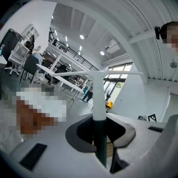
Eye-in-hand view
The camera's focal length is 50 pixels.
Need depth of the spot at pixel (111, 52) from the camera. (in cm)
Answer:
Approximately 422.6 cm
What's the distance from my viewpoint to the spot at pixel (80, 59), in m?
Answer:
Approximately 5.868 m
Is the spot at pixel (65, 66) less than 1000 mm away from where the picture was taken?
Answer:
No
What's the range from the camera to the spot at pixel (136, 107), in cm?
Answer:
Approximately 153.1 cm
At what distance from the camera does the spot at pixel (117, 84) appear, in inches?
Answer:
Approximately 145.5 in
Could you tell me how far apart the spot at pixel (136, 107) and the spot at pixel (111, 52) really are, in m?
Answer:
Approximately 5.180 m
